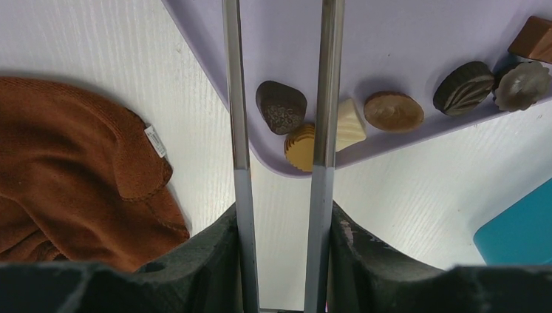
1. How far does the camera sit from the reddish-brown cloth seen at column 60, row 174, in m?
0.231 m
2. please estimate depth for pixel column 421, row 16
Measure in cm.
17.5 cm
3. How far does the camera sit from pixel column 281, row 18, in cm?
17.8 cm
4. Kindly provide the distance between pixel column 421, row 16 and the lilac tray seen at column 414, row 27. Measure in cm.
0.6 cm
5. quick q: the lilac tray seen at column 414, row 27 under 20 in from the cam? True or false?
true
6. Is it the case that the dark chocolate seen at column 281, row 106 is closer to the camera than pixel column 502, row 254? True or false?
true
